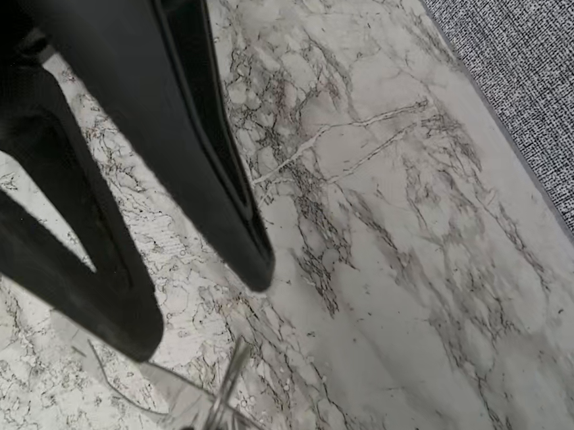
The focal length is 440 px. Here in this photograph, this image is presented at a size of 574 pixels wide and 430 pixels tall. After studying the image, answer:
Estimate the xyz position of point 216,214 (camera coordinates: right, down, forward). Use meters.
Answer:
(-0.013, 0.000, 0.078)

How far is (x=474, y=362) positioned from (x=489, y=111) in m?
0.330

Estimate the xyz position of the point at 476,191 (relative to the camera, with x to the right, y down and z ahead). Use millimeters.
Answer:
(213, -28, 570)

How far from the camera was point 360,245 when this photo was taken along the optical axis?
1.579ft

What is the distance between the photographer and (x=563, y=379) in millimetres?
493

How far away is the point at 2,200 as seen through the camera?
2.95 inches

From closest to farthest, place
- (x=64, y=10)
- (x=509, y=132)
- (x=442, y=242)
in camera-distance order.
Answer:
(x=64, y=10)
(x=442, y=242)
(x=509, y=132)

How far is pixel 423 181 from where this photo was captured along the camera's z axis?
0.550m

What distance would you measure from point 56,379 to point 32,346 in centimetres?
3.2

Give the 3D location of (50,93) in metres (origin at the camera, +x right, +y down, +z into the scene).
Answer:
(-0.064, -0.031, 0.108)

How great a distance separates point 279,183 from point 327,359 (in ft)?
0.569

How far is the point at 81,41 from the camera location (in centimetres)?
5.8

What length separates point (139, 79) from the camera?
0.063 metres

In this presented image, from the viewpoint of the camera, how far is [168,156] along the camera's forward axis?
0.070 meters

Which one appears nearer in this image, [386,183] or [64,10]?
[64,10]

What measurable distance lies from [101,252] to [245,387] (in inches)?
12.08

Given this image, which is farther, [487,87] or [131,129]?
[487,87]

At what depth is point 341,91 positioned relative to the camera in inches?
22.56

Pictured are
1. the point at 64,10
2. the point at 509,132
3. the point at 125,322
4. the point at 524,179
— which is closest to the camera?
the point at 64,10

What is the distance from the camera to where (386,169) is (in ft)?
1.769

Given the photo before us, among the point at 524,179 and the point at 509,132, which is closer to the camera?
the point at 524,179

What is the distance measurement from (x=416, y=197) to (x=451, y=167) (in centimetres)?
7.2

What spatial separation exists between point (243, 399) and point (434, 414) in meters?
0.174
